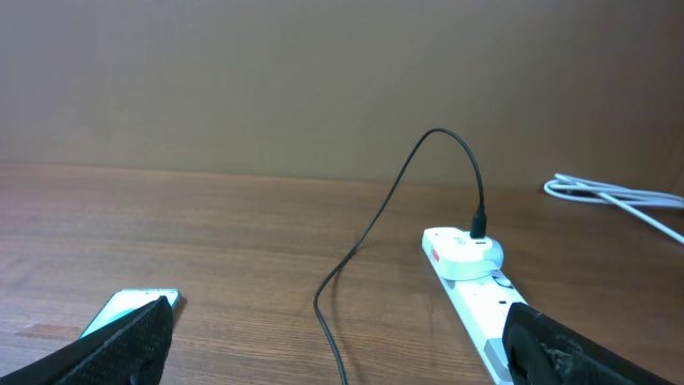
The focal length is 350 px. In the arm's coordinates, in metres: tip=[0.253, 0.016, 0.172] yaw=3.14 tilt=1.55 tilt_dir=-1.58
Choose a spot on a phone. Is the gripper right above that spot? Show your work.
Phone: pixel (129, 298)
Spot straight below the gripper: below the picture
Gap right in the picture ≈ -0.204 m
Gap up in the picture ≈ 0.193 m
Picture right, in the arm's axes = (cos(yaw), sin(yaw)) = (cos(3.14), sin(3.14)) = (-1.000, 0.002)
Picture up, in the arm's axes = (-sin(yaw), cos(yaw)) = (-0.002, -1.000)
Move = gap right × picture right + gap up × picture up = -0.204 × (-1.000, 0.002) + 0.193 × (-0.002, -1.000) = (0.204, -0.193) m
New position = tip + move = (0.253, 0.016) + (0.204, -0.193) = (0.457, -0.177) m
Distance to move = √(0.204² + (-0.193)²) = 0.281 m
Lined up (within 0.02 m)? 0.281 ≥ 0.02, so no
